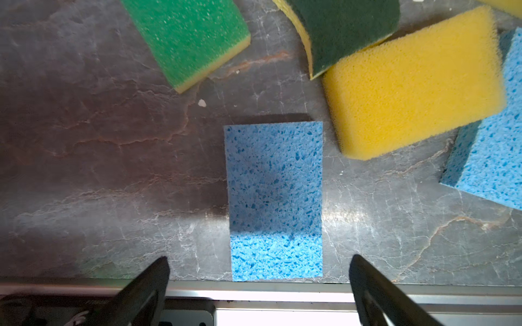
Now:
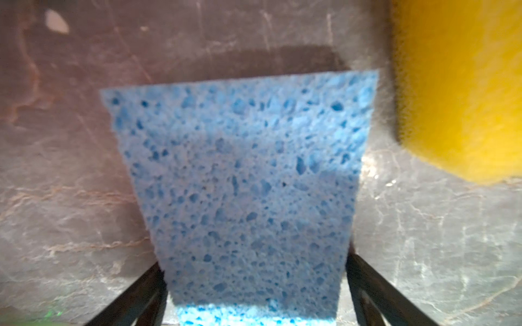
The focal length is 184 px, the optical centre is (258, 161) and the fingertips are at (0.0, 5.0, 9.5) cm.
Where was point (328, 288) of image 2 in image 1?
[315, 227]
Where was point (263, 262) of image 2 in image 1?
[281, 209]
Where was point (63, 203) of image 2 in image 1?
[175, 183]
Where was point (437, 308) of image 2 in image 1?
[389, 264]
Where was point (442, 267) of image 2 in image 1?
[382, 228]
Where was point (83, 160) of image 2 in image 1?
[194, 159]
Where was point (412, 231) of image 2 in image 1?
[359, 202]
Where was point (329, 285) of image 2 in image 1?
[315, 225]
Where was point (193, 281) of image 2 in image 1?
[244, 221]
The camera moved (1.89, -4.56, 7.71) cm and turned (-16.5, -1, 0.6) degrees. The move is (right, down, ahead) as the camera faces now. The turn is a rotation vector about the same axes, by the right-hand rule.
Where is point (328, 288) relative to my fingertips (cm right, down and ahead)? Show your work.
In image 1: (315, 227)
Lens distortion: small
With the camera's turn undone = (315, 227) rotated by (16.5, 1, -0.6) degrees = (316, 171)
Disparity in y = 171 - 288 = -117 px
Pixels from centre = 171 - 161 = 10 px
Depth = (focal length × move down - pixels from centre × move ahead) / disparity = (184 × (-4.56) - 10 × 7.71) / (-117) = (-839.04 - 77.1) / (-117) = -916.14 / (-117) = 7.8 cm
Right of the camera ≈ 3.0 cm
Down from the camera ≈ 5.1 cm
From the fingertips = (right, down, depth) - fingertips = (3.0, 5.1, 7.8) - (0.0, 5.0, 9.5) = (3.0, 0.1, -1.7) cm
Would closing now pinch that exact spot? maybe
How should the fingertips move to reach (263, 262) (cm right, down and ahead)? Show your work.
In image 1: (281, 209)
Lens distortion: small
With the camera's turn undone = (281, 209) rotated by (16.5, 1, -0.6) degrees = (284, 155)
Disparity in y = 155 - 262 = -107 px
Pixels from centre = 155 - 161 = -6 px
Depth = (focal length × move down - pixels from centre × move ahead) / disparity = (184 × (-4.56) - (-6) × 7.71) / (-107) = (-839.04 - (-46.26)) / (-107) = -792.78 / (-107) = 7.4 cm
Right of the camera ≈ 0.2 cm
Down from the camera ≈ 3.8 cm
From the fingertips = (right, down, depth) - fingertips = (0.2, 3.8, 7.4) - (0.0, 5.0, 9.5) = (0.2, -1.2, -2.1) cm
Would closing now pinch that exact spot? no
